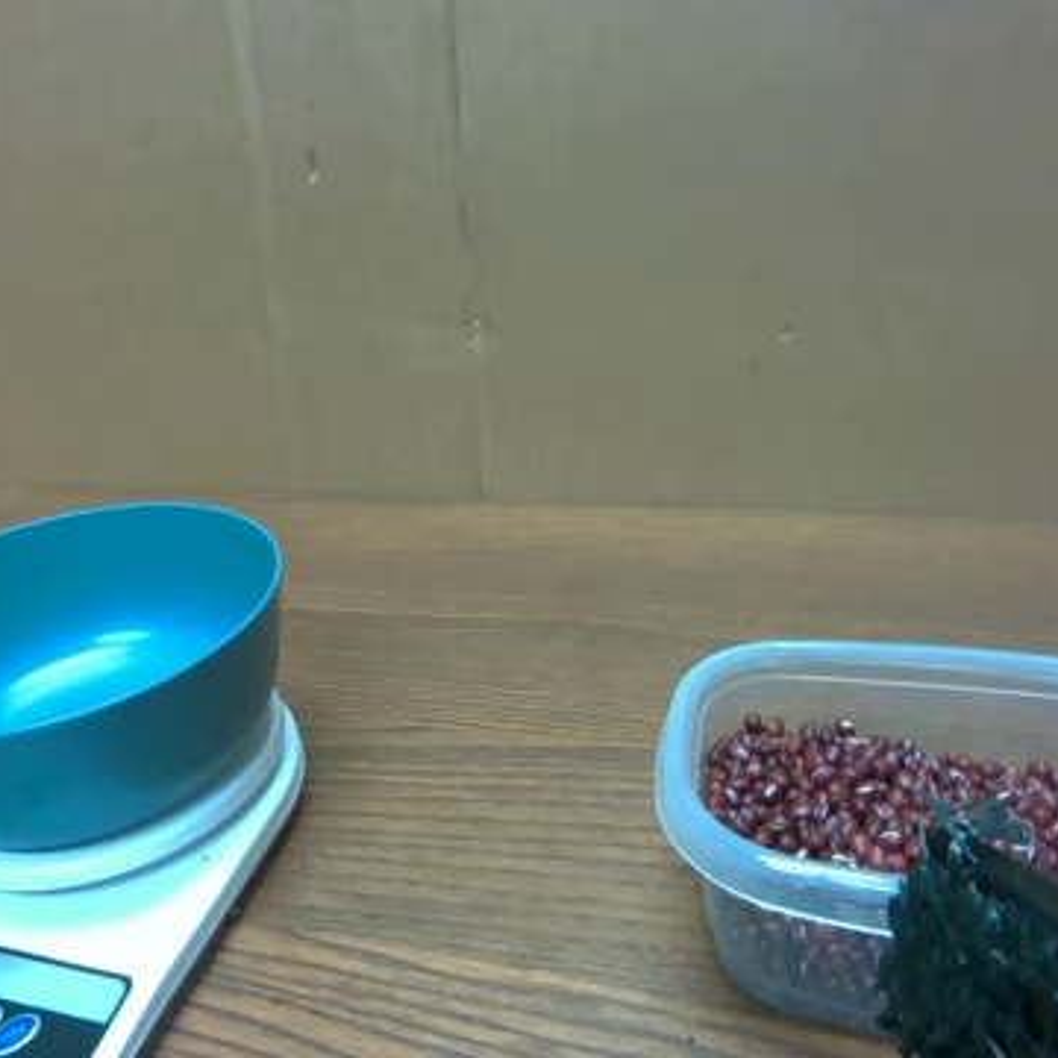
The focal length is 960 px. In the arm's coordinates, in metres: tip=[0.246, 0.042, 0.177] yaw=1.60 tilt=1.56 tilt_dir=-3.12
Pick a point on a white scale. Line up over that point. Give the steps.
White scale: at (119, 927)
Where the gripper would land: below the image
Error right in the image ≈ -0.122 m
Error up in the image ≈ 0.156 m
Image right, in the arm's axes = (cos(yaw), sin(yaw)) = (cos(1.60), sin(1.60)) = (-0.029, 1.000)
Image up, in the arm's axes = (-sin(yaw), cos(yaw)) = (-1.000, -0.029)
Move = error right * image right + error up * image up = -0.122 * (-0.029, 1.000) + 0.156 * (-1.000, -0.029) = (-0.152, -0.127) m
New position = tip + move = (0.246, 0.042) + (-0.152, -0.127) = (0.094, -0.085) m
Distance to move = sqrt((-0.152)^2 + (-0.127)^2) = 0.198 m
Lined up already (within 0.02 m)? 0.198 >= 0.02, so no
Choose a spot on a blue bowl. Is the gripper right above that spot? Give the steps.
Blue bowl: at (54, 662)
Where the gripper would land: below the image
Error right in the image ≈ -0.185 m
Error up in the image ≈ 0.282 m
Image right, in the arm's axes = (cos(yaw), sin(yaw)) = (cos(1.60), sin(1.60)) = (-0.029, 1.000)
Image up, in the arm's axes = (-sin(yaw), cos(yaw)) = (-1.000, -0.029)
Move = error right * image right + error up * image up = -0.185 * (-0.029, 1.000) + 0.282 * (-1.000, -0.029) = (-0.277, -0.193) m
New position = tip + move = (0.246, 0.042) + (-0.277, -0.193) = (-0.031, -0.151) m
Distance to move = sqrt((-0.277)^2 + (-0.193)^2) = 0.338 m
Lined up (within 0.02 m)? 0.338 >= 0.02, so no
